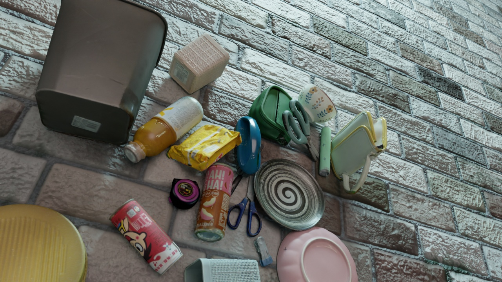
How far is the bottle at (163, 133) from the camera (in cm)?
73.6
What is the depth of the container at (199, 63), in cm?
85.4
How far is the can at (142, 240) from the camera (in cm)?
62.0
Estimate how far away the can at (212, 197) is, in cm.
70.7
